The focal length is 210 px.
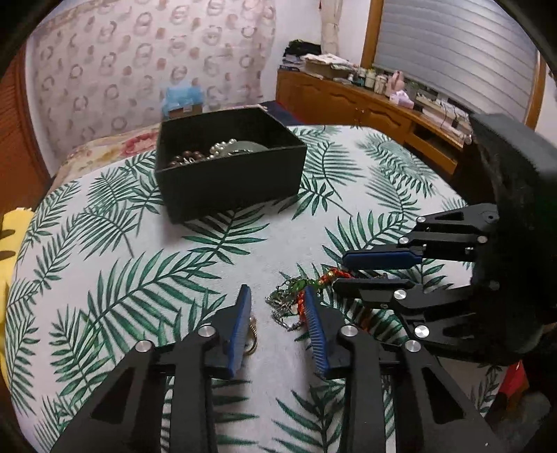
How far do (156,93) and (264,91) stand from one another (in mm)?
1093

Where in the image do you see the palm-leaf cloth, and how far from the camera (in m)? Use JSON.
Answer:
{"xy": [104, 265], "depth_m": 0.140}

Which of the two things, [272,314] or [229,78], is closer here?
[272,314]

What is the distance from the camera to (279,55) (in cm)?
161.7

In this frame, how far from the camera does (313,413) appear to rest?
93mm

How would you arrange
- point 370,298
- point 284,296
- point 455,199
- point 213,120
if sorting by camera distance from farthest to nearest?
point 455,199
point 213,120
point 284,296
point 370,298

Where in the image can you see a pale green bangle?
[244, 146]

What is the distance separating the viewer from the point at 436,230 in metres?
0.132

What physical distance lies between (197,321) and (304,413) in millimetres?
89

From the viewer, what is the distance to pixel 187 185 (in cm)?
15.3

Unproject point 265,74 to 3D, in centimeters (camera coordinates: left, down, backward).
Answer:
(12.8, -165.5, -172.0)

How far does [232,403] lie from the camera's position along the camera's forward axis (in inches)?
3.70

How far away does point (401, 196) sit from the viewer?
24.1 cm

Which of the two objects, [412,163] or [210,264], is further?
[412,163]

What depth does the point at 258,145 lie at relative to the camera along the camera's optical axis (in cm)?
21.9

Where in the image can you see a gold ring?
[252,335]

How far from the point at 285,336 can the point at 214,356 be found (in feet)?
0.220

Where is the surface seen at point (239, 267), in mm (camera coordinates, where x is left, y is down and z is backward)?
(28, 22, -156)

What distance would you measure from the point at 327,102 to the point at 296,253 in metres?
1.716

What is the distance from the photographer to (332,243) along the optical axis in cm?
17.9
